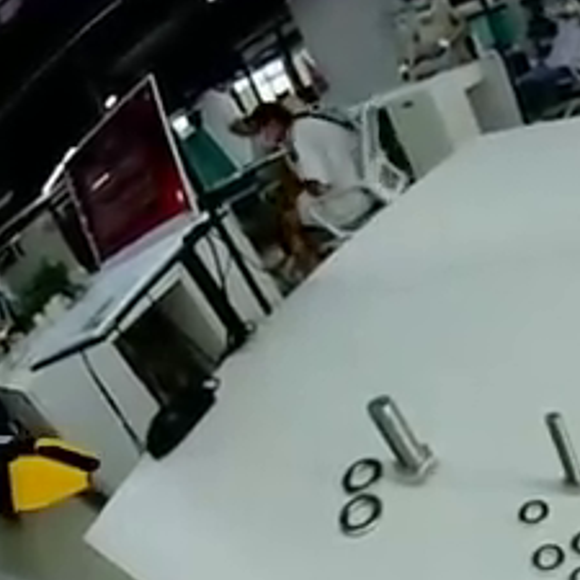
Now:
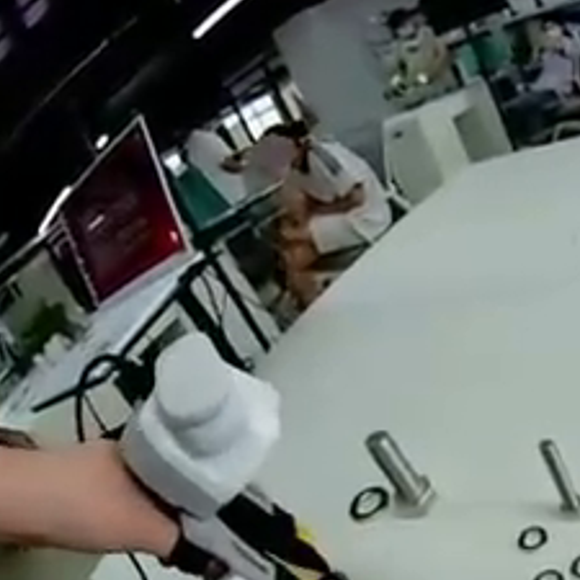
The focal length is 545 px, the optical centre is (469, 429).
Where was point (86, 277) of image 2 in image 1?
[89, 236]
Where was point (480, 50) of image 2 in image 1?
[496, 23]
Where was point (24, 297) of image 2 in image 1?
[26, 256]
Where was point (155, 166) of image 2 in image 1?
[164, 126]
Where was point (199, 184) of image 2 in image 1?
[207, 146]
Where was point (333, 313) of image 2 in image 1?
[338, 279]
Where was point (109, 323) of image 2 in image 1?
[111, 283]
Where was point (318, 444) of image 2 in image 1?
[318, 408]
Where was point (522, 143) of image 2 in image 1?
[534, 117]
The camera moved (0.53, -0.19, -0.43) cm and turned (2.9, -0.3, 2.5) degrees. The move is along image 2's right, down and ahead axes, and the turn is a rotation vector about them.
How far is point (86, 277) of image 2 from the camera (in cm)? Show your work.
In image 1: (89, 236)
Lens distortion: too large to triangulate
Depth ≈ 84.6 cm
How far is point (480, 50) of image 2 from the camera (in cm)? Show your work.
In image 1: (496, 23)
Lens distortion: too large to triangulate
Depth ≈ 372.2 cm
